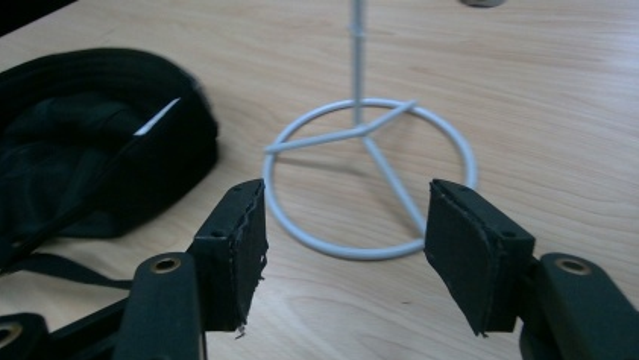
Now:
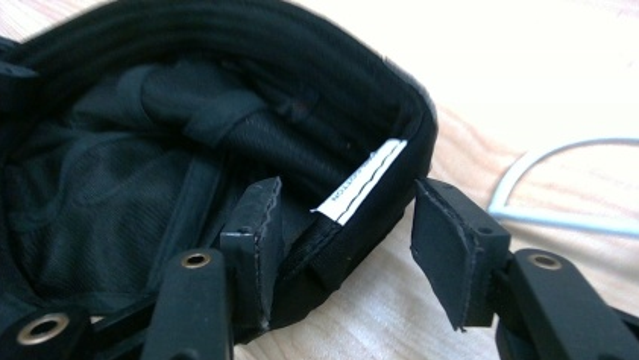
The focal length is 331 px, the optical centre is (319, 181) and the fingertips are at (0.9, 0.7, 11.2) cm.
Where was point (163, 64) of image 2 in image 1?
[67, 96]
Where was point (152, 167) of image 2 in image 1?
[57, 155]
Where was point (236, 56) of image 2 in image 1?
[116, 89]
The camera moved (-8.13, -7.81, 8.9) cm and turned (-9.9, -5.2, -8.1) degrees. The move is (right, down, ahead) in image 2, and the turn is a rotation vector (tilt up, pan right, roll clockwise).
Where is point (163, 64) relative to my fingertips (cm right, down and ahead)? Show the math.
Match in image 1: (67, 96)
Lens distortion: small
With the camera's turn undone = (67, 96) rotated by (9.9, 5.2, 8.1) degrees = (114, 5)
Parallax in y = 5 - 64 = -59 px
Pixels from centre = 5 - 181 = -176 px
Depth = (focal length * move down - pixels from centre * move ahead) / parallax = (331 * (-7.81) - (-176) * 8.9) / (-59) = (-2585.11 - (-1566.4)) / (-59) = -1018.71 / (-59) = 17.3 cm
Right of the camera = (x - centre x) * depth / focal length = (163 - 319) * 17.3 / 331 = -8.2 cm
Down from the camera = (y - centre y) * depth / focal length = (64 - 181) * 17.3 / 331 = -6.1 cm
Offset = (right, down, depth) - fingertips = (-8.2, -6.1, 17.3) - (0.9, 0.7, 11.2) = (-9.1, -6.8, 6.1) cm
Between the fingers? no
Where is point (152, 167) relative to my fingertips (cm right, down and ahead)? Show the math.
Match in image 1: (57, 155)
Lens distortion: small
With the camera's turn undone = (57, 155) rotated by (9.9, 5.2, 8.1) degrees = (104, 66)
Parallax in y = 66 - 167 = -101 px
Pixels from centre = 66 - 181 = -115 px
Depth = (focal length * move down - pixels from centre * move ahead) / parallax = (331 * (-7.81) - (-115) * 8.9) / (-101) = (-2585.11 - (-1023.5)) / (-101) = -1561.61 / (-101) = 15.5 cm
Right of the camera = (x - centre x) * depth / focal length = (152 - 319) * 15.5 / 331 = -7.8 cm
Down from the camera = (y - centre y) * depth / focal length = (167 - 181) * 15.5 / 331 = -0.7 cm
Offset = (right, down, depth) - fingertips = (-7.8, -0.7, 15.5) - (0.9, 0.7, 11.2) = (-8.7, -1.4, 4.3) cm
Between the fingers? no
